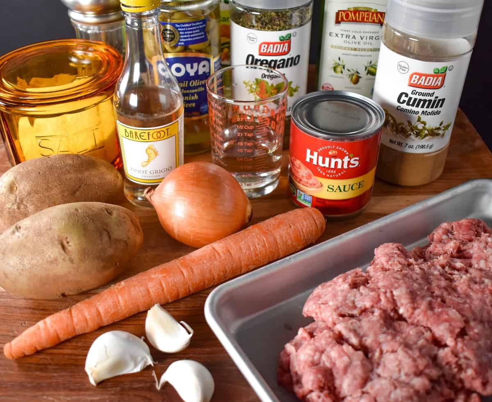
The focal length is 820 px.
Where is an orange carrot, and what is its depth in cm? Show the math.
Position in the image: (175, 279)
Endpoints: (3, 350), (323, 217)
Apparent size = √((323 - 3)² + (350 - 217)²) = 347 px
Physical size ≈ 23.5 cm
Distance from the camera = focal length · physical size / apparent size = 820 · 23.5 / 347 = 55.5 cm
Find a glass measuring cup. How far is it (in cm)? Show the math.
Position in the image: (248, 125)
Endpoints: (243, 66), (255, 196)
Apparent size = √((255 - 243)² + (196 - 66)²) = 131 px
Physical size ≈ 10.0 cm
Distance from the camera = focal length · physical size / apparent size = 820 · 10.0 / 131 = 62.6 cm
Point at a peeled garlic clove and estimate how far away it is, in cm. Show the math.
Position in the image: (116, 355)
Endpoints: (85, 365), (148, 346)
Apparent size = √((148 - 85)² + (365 - 346)²) = 66 px
Physical size ≈ 4.0 cm
Distance from the camera = focal length · physical size / apparent size = 820 · 4.0 / 66 = 49.7 cm
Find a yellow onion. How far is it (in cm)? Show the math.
Position in the image: (200, 204)
Endpoints: (145, 196), (250, 211)
Apparent size = √((250 - 145)² + (211 - 196)²) = 106 px
Physical size ≈ 7.4 cm
Distance from the camera = focal length · physical size / apparent size = 820 · 7.4 / 106 = 57.2 cm
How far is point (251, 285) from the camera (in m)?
0.53
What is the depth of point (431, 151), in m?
0.63
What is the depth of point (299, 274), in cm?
54.4
